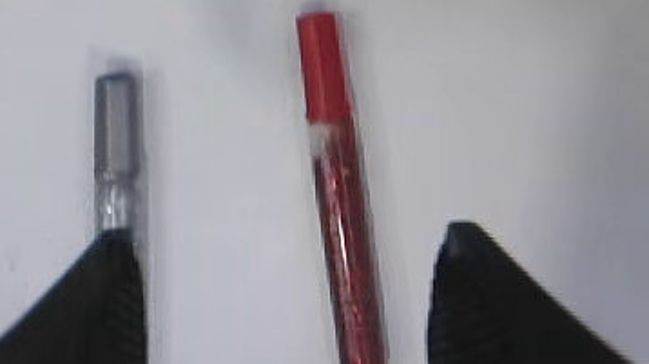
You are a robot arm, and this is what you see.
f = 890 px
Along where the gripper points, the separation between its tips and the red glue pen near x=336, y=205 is 11.9 centimetres.
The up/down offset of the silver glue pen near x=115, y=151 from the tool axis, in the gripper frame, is 6.2 centimetres down.
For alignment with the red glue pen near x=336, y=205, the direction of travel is right.
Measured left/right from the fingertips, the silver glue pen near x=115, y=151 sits 4.8 centimetres left.
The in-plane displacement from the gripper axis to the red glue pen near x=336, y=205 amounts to 1.8 centimetres right and 7.2 centimetres down.
